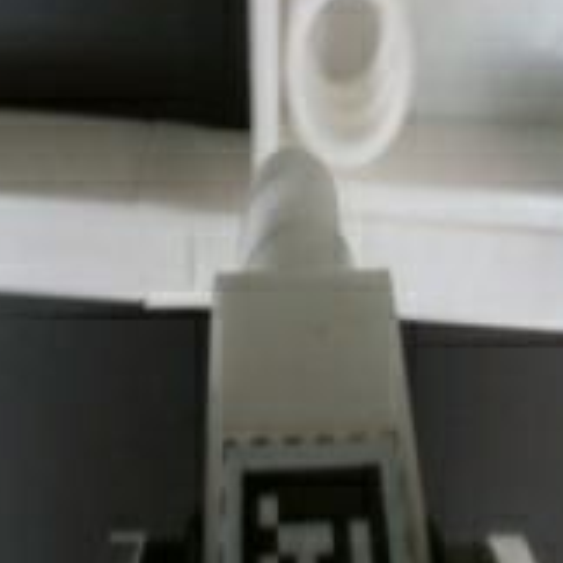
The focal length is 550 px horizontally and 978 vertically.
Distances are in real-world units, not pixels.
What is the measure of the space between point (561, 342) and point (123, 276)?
164mm

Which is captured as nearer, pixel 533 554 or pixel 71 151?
pixel 71 151

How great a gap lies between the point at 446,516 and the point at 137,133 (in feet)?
0.538

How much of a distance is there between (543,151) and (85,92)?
0.147 metres

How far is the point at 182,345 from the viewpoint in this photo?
21.8 cm

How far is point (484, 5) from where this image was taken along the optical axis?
167 mm

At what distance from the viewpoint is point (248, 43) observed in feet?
0.573

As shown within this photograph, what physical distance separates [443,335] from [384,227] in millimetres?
62

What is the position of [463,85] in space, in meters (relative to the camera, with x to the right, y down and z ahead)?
(0.058, -0.035, 0.175)

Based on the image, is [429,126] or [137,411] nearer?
[429,126]

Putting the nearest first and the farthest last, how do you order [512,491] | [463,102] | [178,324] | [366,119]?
[366,119] → [463,102] → [178,324] → [512,491]

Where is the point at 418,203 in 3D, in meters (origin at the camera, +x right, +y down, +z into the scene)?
(0.040, -0.013, 0.161)

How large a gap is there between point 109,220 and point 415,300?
94mm

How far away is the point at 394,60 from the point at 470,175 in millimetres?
35

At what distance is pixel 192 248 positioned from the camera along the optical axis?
16.5cm

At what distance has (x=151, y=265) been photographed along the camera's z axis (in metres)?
0.167

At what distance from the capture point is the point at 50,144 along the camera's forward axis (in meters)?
0.175

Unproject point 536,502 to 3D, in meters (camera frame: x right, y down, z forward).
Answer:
(0.113, 0.055, 0.243)

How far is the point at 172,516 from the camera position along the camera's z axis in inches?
9.91

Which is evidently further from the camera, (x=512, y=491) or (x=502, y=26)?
(x=512, y=491)

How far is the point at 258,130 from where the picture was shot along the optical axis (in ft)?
0.501

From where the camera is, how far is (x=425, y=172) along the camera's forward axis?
0.164m

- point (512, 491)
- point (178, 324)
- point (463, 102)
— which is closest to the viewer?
point (463, 102)
